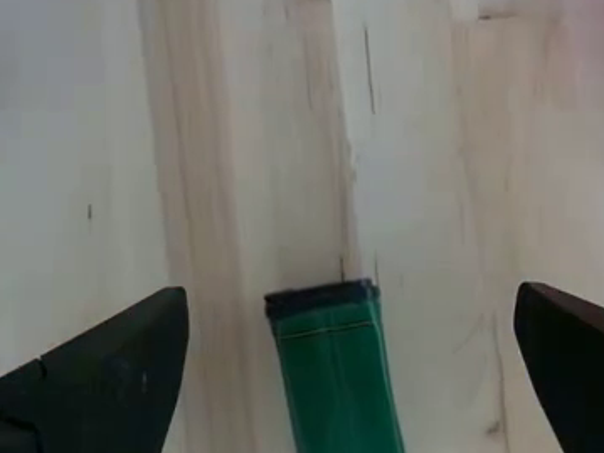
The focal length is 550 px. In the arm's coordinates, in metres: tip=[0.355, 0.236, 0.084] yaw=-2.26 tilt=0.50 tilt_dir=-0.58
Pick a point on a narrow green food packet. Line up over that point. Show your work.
Narrow green food packet: pixel (342, 413)
Spot straight below the gripper: (361, 311)
Offset right in the picture ≈ -0.006 m
Offset up in the picture ≈ -0.026 m
Picture right, in the arm's axes = (cos(yaw), sin(yaw)) = (cos(-2.26), sin(-2.26)) = (-0.636, -0.772)
Picture up, in the arm's axes = (-sin(yaw), cos(yaw)) = (0.772, -0.636)
Move = offset right · picture right + offset up · picture up = -0.006 · (-0.636, -0.772) + (-0.026) · (0.772, -0.636) = (-0.016, 0.021) m
Target = tip + move = (0.355, 0.236) + (-0.016, 0.021) = (0.339, 0.257) m
Distance to move = √((-0.016)² + 0.021²) = 0.026 m
Lined up before moving (within 0.02 m)? 0.026 ≥ 0.02, so no
